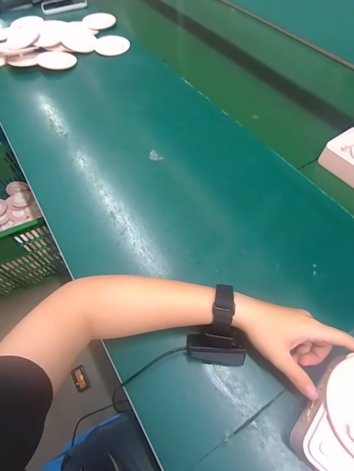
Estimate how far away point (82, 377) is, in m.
0.968
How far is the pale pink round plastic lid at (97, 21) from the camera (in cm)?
82.3
